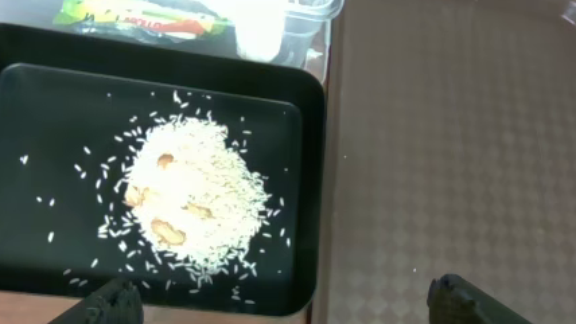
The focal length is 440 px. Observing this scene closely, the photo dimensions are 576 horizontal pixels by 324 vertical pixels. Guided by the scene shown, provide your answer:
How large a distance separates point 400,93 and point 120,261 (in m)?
0.274

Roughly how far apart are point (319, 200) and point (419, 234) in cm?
9.5

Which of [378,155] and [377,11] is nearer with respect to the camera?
[378,155]

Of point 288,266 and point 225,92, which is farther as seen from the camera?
point 225,92

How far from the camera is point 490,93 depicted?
41.9 centimetres

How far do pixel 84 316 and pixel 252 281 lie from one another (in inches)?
9.99

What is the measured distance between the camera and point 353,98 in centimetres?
38.9

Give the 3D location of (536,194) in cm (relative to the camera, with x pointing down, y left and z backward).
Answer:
(2.8, -21.9, -38.8)

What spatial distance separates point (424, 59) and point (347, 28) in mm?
80

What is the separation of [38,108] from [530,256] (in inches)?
16.33

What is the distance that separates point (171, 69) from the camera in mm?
348

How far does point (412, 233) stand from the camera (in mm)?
355

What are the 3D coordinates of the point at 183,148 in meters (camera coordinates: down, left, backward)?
(-0.011, 0.081, -0.339)

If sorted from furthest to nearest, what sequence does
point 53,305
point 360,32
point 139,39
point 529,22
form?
point 529,22, point 360,32, point 139,39, point 53,305

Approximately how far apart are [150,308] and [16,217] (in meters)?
0.114

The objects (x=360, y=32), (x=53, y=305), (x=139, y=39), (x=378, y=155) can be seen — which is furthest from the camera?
(x=360, y=32)

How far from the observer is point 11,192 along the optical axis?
0.310m

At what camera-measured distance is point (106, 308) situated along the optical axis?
3.11 inches

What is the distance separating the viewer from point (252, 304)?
1.027 feet

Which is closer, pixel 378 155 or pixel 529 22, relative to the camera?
pixel 378 155

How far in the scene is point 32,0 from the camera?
0.314m

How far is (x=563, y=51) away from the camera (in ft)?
1.488

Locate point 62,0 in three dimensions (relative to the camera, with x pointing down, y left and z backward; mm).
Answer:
(-119, 166, -313)
